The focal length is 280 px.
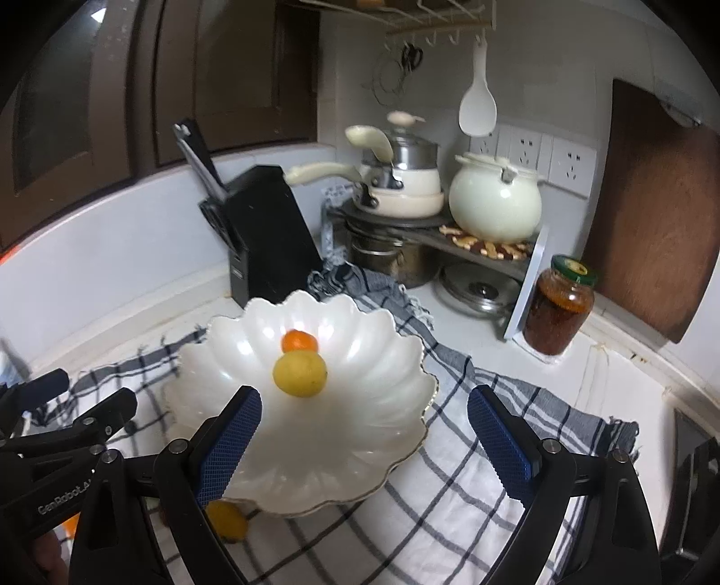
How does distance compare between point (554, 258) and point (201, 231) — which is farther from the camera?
point (201, 231)

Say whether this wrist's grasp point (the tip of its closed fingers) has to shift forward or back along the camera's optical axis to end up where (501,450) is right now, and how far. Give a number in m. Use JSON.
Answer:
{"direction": "back", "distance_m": 0.053}

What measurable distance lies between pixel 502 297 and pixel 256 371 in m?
0.420

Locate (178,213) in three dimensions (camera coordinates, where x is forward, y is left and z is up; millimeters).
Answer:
(371, 312, 162)

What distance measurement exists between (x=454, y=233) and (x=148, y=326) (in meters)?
0.560

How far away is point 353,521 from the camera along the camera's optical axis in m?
0.202

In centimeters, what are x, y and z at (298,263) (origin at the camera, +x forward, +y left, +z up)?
(46.3, 11.2, 7.9)

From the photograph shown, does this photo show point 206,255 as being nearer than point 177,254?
No

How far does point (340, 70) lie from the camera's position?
42.1 cm

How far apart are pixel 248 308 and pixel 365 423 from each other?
21.2 cm

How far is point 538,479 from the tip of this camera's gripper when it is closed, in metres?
0.088

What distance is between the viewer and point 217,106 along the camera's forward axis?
365mm

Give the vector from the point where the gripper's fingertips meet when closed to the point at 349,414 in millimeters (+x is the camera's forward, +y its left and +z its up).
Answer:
(168, 17, -81)

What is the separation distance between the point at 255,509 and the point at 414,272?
0.442 meters

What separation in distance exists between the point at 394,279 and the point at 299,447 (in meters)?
0.322

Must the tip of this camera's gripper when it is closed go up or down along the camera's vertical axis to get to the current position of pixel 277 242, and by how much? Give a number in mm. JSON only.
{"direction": "up", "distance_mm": 142}

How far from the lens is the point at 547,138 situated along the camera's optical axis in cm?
34.2

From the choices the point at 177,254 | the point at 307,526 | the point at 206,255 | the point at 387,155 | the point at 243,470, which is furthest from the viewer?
the point at 206,255

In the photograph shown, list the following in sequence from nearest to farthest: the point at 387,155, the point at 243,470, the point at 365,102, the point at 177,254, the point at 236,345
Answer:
the point at 243,470, the point at 236,345, the point at 387,155, the point at 177,254, the point at 365,102

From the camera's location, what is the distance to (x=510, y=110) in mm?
363

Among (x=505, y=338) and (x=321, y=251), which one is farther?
(x=321, y=251)

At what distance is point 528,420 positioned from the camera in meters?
0.283

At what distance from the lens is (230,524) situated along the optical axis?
0.529 ft

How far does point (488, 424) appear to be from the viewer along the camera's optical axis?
0.088 m

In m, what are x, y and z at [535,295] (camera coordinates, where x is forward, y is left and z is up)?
(0.368, -0.263, 0.021)

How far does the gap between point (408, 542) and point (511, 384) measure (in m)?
0.231

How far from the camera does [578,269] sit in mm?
317
